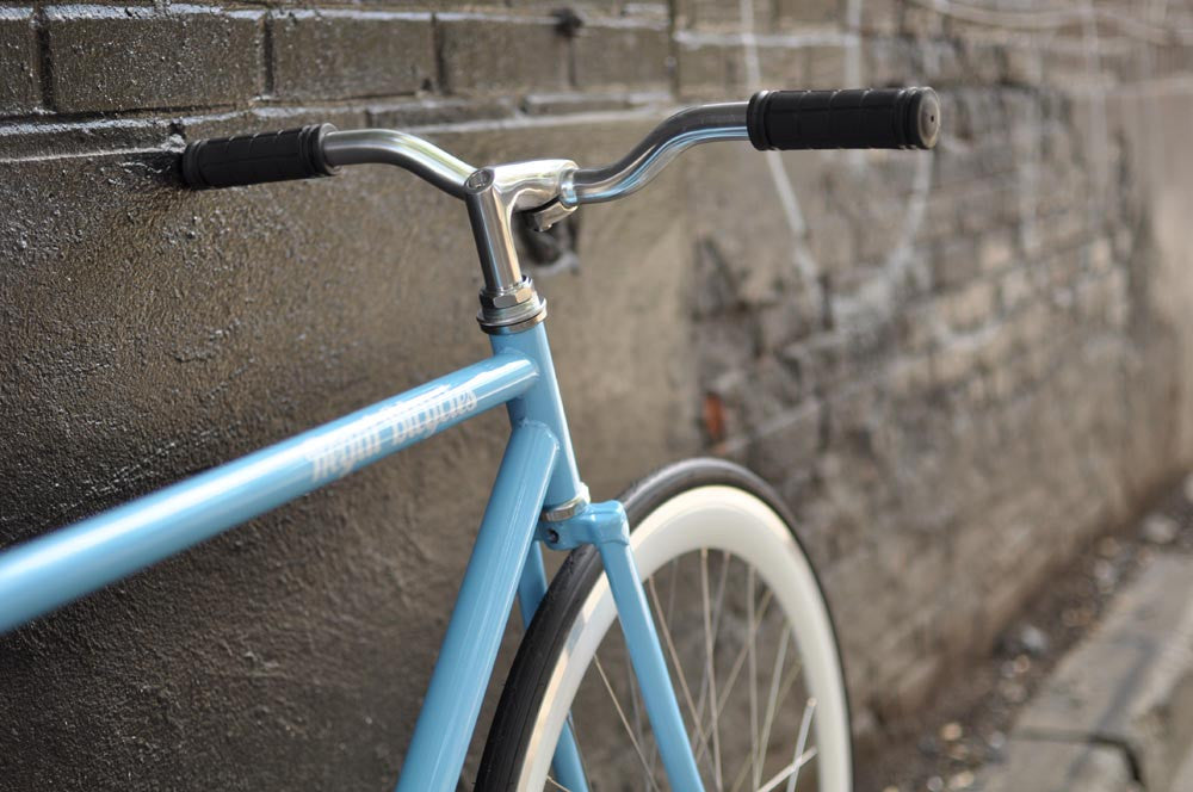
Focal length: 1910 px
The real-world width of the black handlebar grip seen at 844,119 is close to 0.04 meters.
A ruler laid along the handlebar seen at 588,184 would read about 0.54 meters.
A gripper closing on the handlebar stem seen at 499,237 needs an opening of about 0.03 meters.
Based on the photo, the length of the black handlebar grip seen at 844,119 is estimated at 0.14 meters.
